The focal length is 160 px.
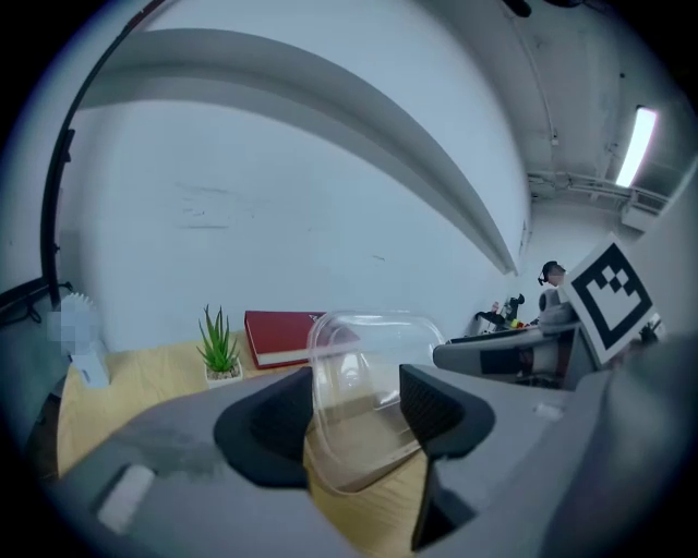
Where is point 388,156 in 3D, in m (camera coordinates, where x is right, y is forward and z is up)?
(0.147, 0.562, 0.504)

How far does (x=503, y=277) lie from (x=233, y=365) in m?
3.049

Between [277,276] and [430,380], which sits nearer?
[430,380]

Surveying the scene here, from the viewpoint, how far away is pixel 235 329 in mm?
436

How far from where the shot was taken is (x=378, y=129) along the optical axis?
489 mm

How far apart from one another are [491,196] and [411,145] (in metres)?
0.715

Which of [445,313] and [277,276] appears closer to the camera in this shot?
[277,276]

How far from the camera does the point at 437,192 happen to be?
2.507ft

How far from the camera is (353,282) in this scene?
2.083 ft

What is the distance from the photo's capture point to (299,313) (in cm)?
44.0

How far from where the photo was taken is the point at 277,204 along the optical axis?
1.421ft

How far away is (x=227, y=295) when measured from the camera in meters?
0.416

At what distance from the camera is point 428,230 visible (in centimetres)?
78.8

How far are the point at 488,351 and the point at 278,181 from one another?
56.8 centimetres

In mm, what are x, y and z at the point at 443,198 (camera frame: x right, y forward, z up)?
(509, 797, 461)

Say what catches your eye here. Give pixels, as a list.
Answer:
- container (365, 376)

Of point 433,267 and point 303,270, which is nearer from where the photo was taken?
point 303,270
